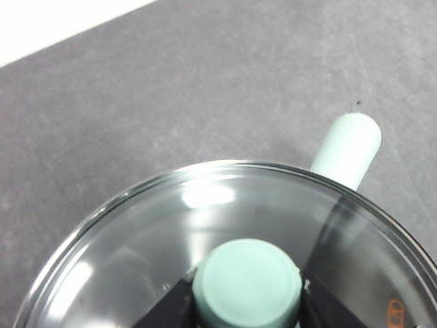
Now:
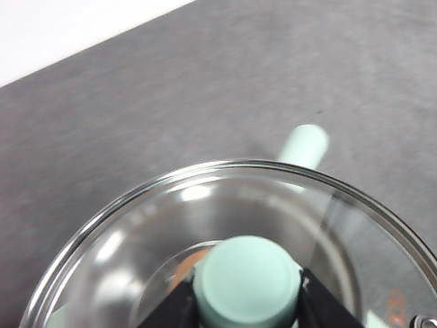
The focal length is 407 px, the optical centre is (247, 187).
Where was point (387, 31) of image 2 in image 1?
[434, 10]
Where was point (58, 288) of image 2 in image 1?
moved
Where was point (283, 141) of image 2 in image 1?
[320, 135]
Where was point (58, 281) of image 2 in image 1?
moved
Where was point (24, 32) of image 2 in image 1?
[13, 8]
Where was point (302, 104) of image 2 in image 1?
[338, 93]
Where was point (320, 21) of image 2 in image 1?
out of view
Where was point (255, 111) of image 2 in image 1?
[282, 101]
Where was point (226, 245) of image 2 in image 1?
moved
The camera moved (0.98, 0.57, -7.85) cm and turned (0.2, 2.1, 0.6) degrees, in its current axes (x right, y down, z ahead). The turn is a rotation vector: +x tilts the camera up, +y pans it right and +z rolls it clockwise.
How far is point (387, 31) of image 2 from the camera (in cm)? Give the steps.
Same point in image 1: (434, 10)
Lens distortion: small
Corrected for the turn = (434, 10) rotated by (-0.2, -2.1, -0.6) degrees = (414, 13)
Parallax in x = 414 − 387 = 27 px
Pixels from centre = 414 − 247 = 167 px
Depth = (focal length × move right − pixels from centre × move ahead) / parallax = (407 × 0.98 − 167 × (-7.85)) / 27 = (398.86 − (-1310.95)) / 27 = 1709.81 / 27 = 63.3 cm
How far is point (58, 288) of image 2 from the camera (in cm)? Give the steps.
Same point in image 1: it moved, so can't triangulate
Depth by eye ≈ 15.6 cm
